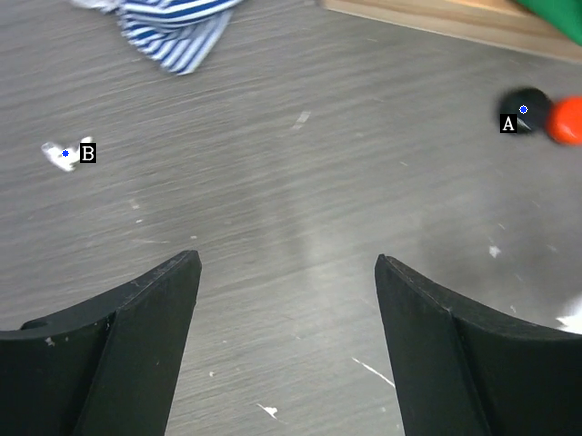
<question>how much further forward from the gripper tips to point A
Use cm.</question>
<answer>Roughly 22.9cm ahead of the tips.</answer>
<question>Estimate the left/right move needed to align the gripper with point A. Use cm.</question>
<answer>I'd say 23.3cm right.</answer>
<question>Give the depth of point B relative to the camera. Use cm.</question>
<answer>34.1cm from the camera.</answer>
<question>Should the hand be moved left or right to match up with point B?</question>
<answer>The answer is left.</answer>
